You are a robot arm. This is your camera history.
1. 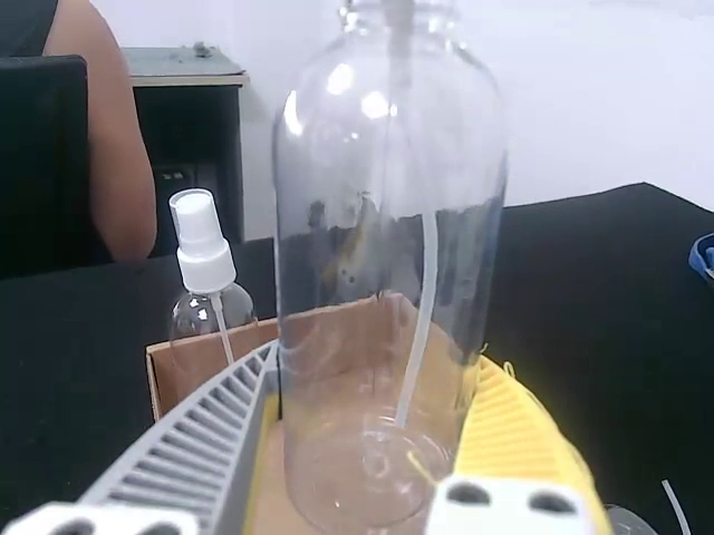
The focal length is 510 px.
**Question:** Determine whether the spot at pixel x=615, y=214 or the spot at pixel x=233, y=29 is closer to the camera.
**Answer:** the spot at pixel x=615, y=214

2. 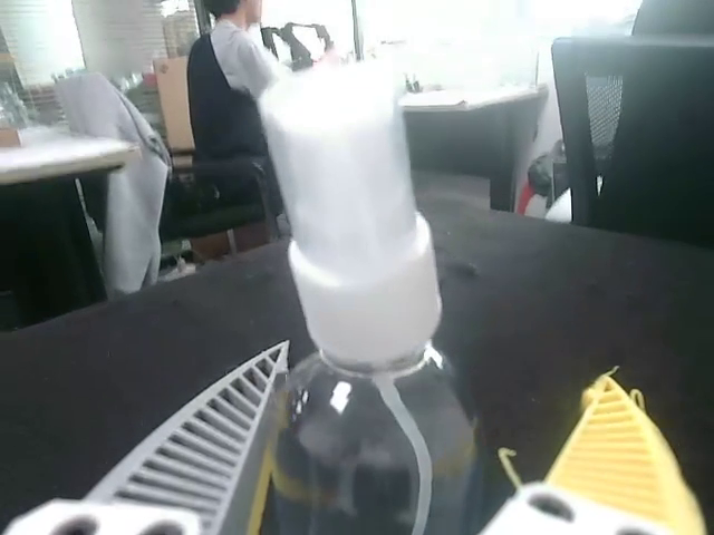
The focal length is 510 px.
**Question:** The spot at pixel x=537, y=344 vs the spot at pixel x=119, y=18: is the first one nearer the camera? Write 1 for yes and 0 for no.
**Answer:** 1

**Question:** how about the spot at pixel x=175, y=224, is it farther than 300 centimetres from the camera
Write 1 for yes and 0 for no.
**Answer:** 0

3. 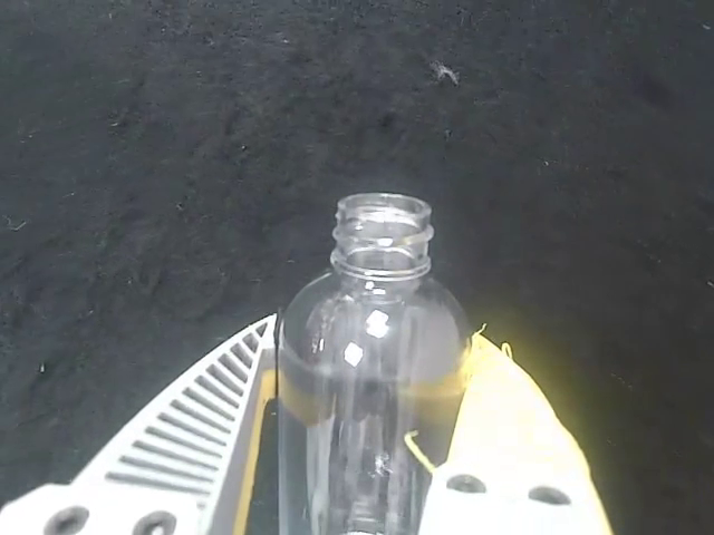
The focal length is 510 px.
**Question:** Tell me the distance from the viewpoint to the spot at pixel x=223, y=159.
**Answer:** 21.9 centimetres

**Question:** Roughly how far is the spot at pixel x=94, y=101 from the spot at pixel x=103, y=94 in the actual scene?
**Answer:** 0.5 centimetres

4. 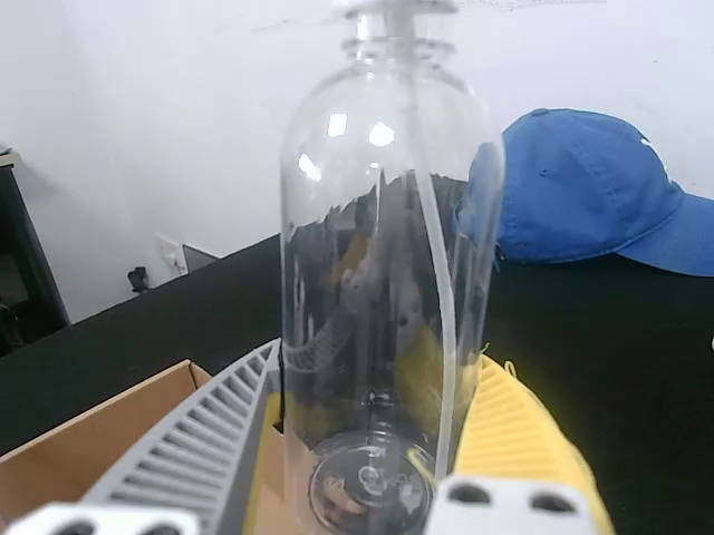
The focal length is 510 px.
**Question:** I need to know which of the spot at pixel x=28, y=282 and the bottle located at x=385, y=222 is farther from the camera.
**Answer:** the spot at pixel x=28, y=282

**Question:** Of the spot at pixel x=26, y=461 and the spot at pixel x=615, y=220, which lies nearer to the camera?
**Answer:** the spot at pixel x=26, y=461

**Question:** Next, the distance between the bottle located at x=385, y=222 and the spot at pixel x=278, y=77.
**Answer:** 89.2 centimetres

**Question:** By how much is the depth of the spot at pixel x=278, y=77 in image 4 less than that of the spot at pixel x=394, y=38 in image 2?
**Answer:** 167.3 centimetres

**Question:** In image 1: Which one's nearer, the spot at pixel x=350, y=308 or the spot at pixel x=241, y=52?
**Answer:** the spot at pixel x=350, y=308

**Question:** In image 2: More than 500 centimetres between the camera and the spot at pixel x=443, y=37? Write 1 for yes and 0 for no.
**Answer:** 0

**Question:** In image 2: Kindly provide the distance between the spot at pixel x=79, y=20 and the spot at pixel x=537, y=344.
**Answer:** 255.4 centimetres

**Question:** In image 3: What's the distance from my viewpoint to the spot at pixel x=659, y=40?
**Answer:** 24.9 centimetres

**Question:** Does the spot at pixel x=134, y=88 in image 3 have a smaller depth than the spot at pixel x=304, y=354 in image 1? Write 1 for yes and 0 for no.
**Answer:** 0

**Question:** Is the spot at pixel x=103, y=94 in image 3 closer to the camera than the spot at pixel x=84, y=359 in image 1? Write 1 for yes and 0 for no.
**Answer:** 1

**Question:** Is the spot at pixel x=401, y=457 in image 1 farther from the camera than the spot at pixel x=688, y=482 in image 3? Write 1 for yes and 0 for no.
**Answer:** 0

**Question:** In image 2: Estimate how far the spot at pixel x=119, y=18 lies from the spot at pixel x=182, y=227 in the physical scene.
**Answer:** 125.9 centimetres

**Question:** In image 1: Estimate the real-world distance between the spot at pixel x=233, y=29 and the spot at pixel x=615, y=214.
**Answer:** 154.1 centimetres

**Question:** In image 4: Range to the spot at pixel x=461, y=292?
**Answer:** 10.2 centimetres

